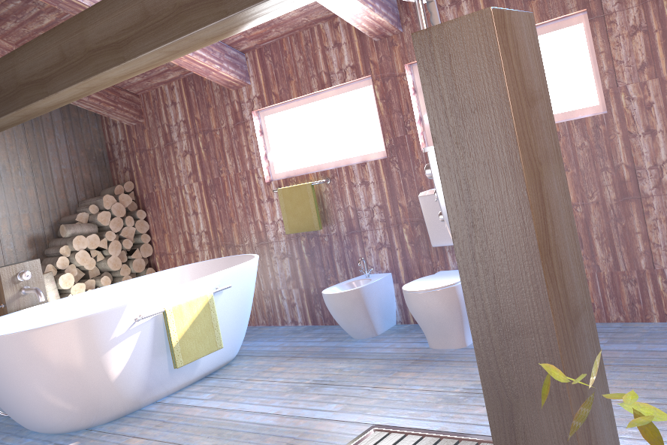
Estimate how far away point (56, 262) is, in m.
5.79
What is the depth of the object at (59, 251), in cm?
590.1
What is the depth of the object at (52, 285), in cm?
561.8
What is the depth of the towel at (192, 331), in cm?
401.0
